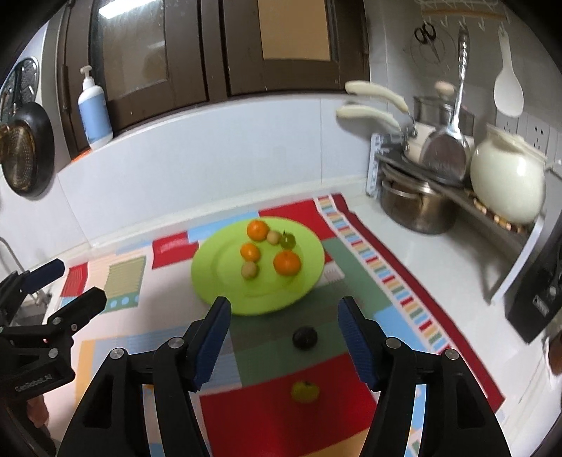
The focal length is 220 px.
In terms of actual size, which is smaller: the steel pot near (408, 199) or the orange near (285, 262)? orange
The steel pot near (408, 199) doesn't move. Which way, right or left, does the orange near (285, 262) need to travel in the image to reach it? right
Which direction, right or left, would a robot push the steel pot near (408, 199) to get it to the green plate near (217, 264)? left
